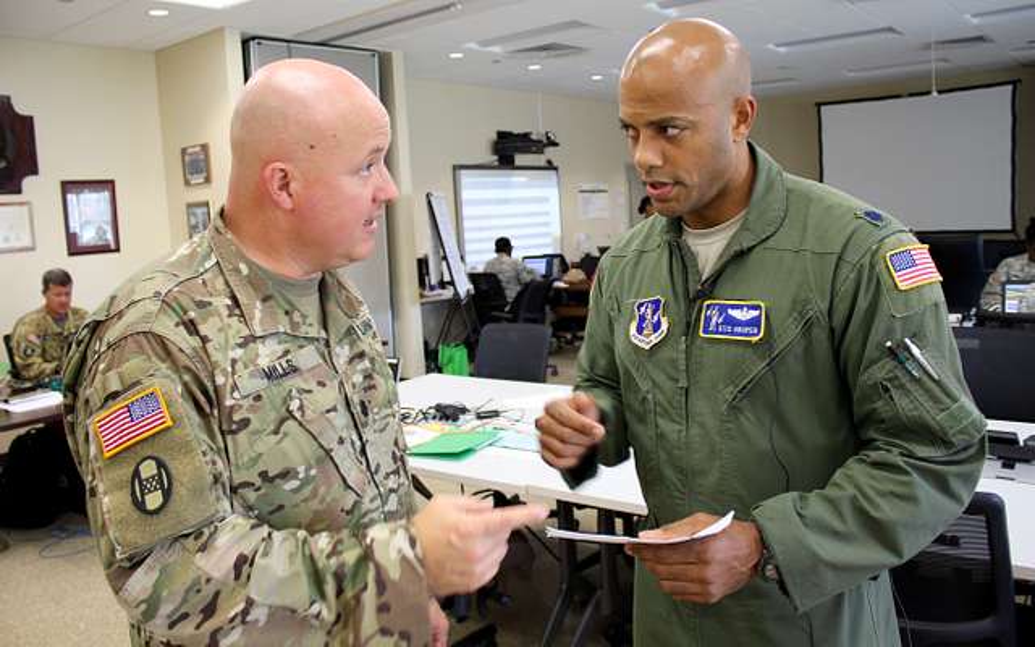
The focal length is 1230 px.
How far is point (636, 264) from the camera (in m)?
1.79
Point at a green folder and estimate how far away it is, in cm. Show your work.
Pixel: (453, 444)
Edges: (408, 452), (498, 434)
Apparent size = sqrt((498 - 408)^2 + (452 - 434)^2) = 92 px
True size: about 19.0 cm
Depth = focal length * true size / apparent size = 1230 * 19.0 / 92 = 254.0 cm
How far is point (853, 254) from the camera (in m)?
1.64
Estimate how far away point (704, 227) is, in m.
1.74
